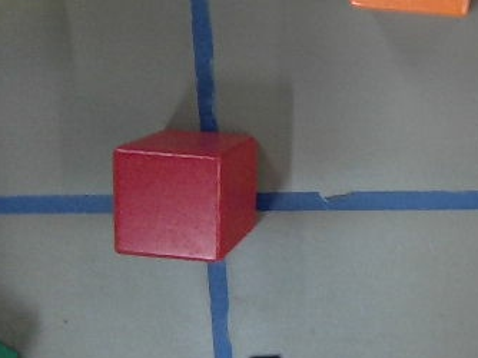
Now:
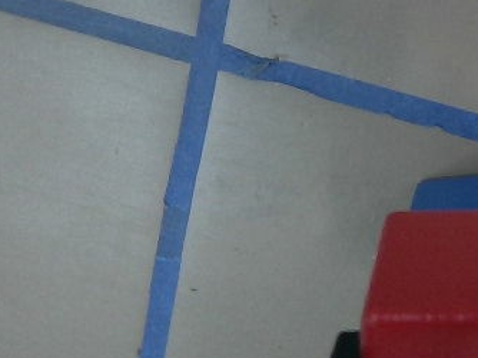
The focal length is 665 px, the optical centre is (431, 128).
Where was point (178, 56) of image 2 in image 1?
out of view
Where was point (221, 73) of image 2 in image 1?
out of view
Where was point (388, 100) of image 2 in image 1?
out of view
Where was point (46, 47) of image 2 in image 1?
out of view
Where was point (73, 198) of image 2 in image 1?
out of view
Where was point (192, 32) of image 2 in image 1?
out of view
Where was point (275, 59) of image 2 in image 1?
out of view
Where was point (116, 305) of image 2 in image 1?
out of view
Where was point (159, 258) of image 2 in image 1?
out of view
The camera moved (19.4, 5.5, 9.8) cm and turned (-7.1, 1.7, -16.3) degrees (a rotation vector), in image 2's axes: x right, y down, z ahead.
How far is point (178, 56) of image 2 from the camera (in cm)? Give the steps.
In image 1: out of view, so can't triangulate
Estimated depth ≈ 23.8 cm
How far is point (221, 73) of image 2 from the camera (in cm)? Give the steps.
In image 1: out of view, so can't triangulate
Estimated depth ≈ 23.9 cm
